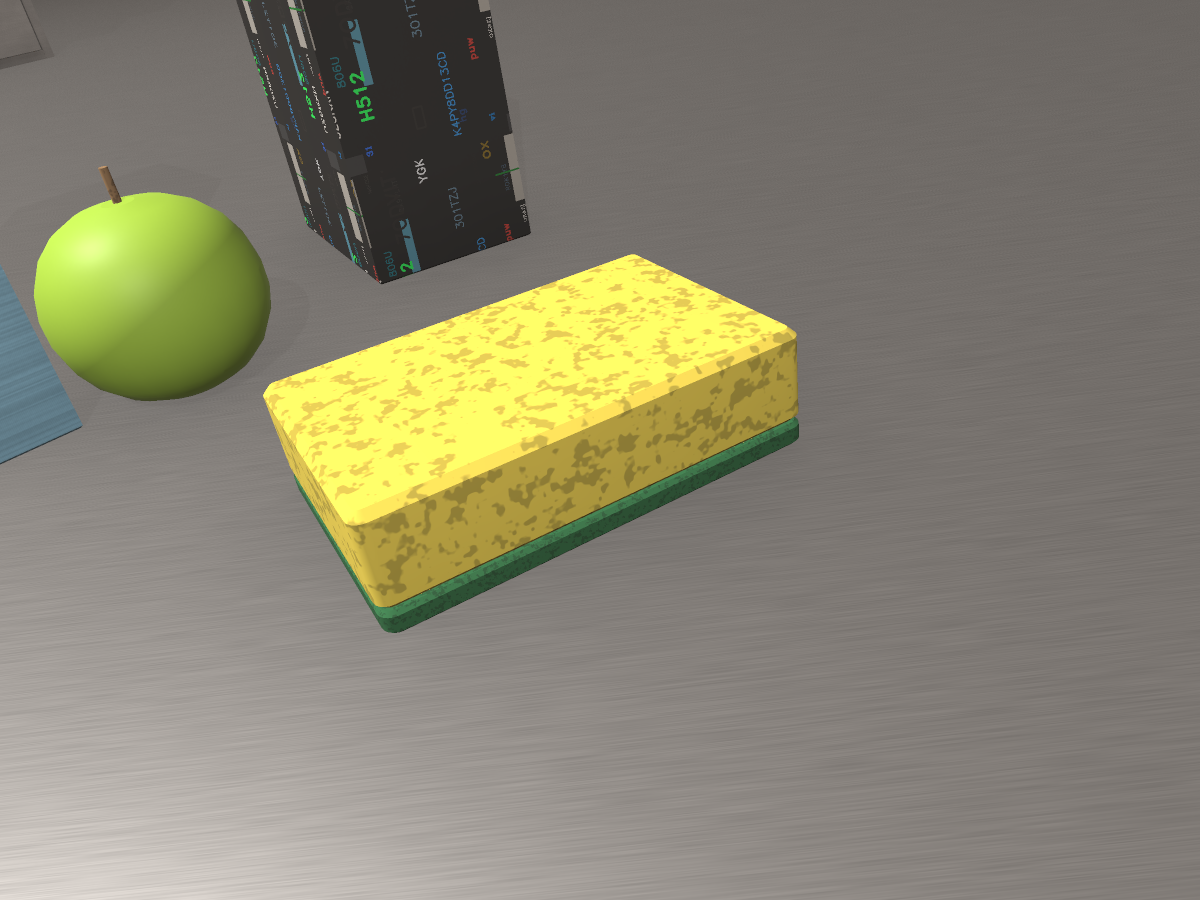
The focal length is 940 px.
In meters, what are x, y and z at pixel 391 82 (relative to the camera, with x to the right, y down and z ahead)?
(-0.072, -0.127, 0.324)

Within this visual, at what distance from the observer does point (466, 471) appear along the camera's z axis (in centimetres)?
18.2

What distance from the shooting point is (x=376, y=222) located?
0.341m

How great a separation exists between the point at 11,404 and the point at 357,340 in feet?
0.332

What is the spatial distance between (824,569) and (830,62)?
456mm

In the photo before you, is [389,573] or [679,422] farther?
[679,422]

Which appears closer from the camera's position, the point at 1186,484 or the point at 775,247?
the point at 1186,484

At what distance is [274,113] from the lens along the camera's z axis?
39.3cm

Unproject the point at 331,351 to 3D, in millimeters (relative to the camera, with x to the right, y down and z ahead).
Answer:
(-88, -32, 308)

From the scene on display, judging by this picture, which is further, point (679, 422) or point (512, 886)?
point (679, 422)

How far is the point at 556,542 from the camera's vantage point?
0.656 ft

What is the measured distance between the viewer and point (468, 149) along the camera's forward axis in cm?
34.8

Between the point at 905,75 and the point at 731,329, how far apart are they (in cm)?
36.6

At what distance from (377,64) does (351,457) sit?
0.187m

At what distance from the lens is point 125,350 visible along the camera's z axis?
26.0 centimetres

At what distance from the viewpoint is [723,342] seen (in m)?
0.210

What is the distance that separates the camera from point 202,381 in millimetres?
278
